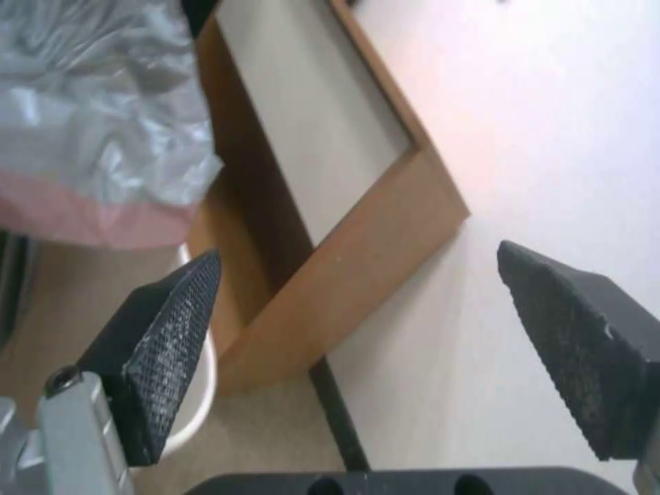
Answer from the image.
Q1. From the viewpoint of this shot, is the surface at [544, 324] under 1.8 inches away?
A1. No.

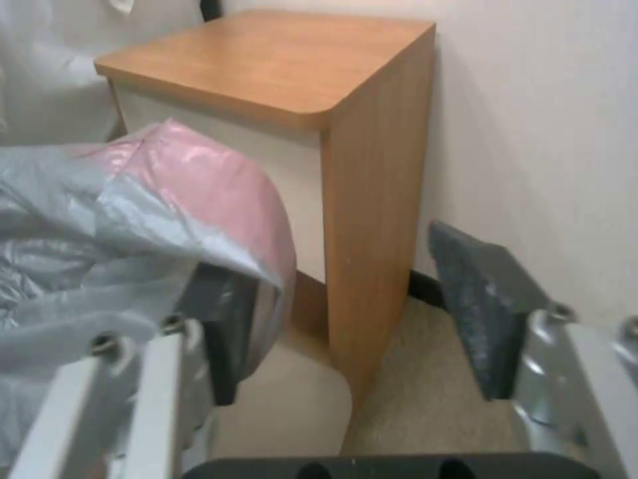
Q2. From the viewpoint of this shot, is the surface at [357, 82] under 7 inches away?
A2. No.

